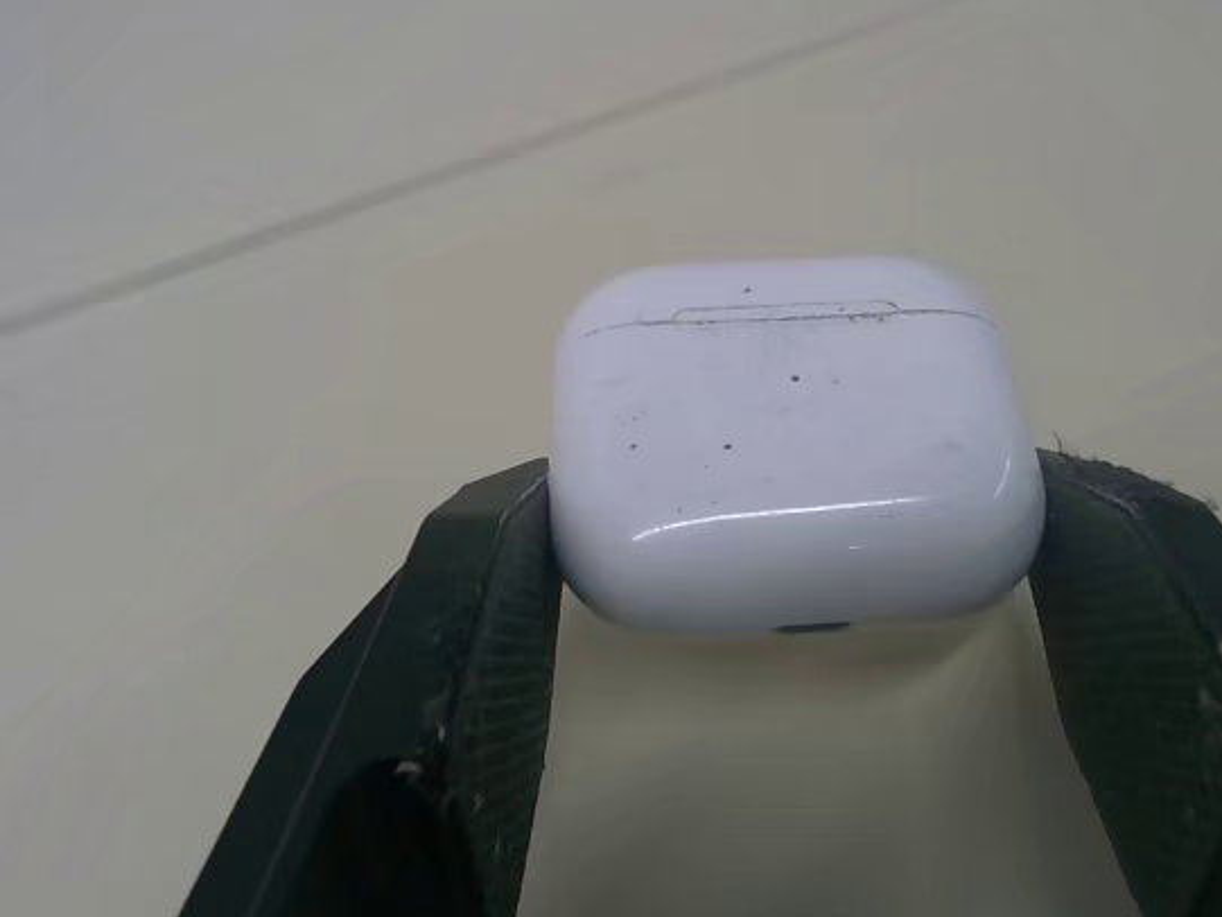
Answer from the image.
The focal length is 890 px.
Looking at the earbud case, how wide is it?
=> 4.7 cm.
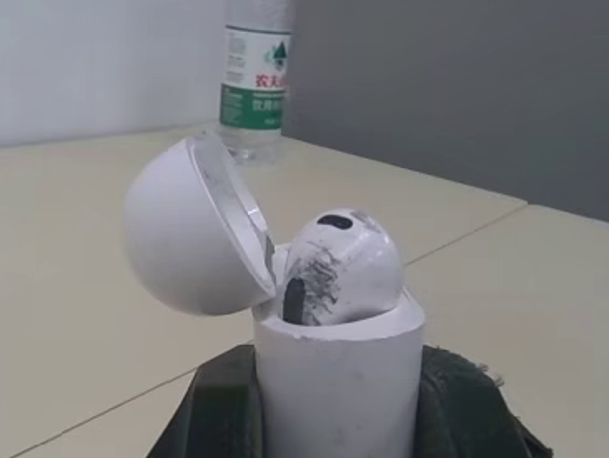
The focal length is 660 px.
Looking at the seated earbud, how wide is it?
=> 1.4 cm.
